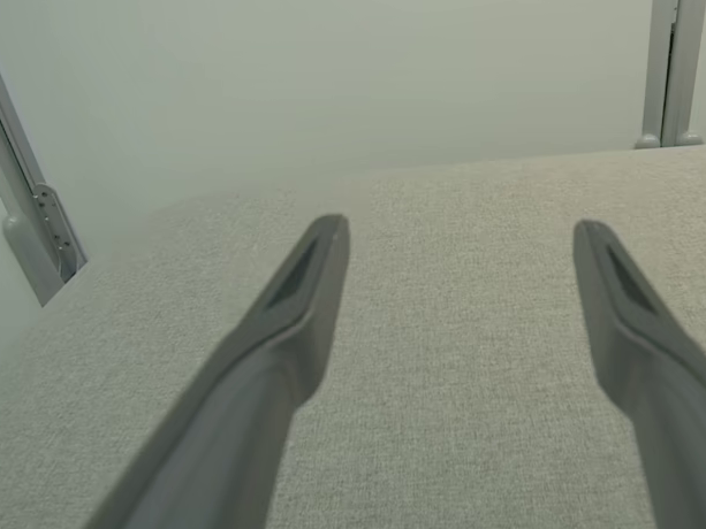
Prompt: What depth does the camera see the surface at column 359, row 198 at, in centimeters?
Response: 47.2cm

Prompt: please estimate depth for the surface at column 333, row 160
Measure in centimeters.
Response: 89.7cm

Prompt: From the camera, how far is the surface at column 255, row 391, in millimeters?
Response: 75mm

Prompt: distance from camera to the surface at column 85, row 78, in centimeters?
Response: 87.4cm

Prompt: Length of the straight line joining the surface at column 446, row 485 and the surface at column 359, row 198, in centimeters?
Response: 27.4cm

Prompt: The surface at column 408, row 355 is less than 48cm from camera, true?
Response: yes

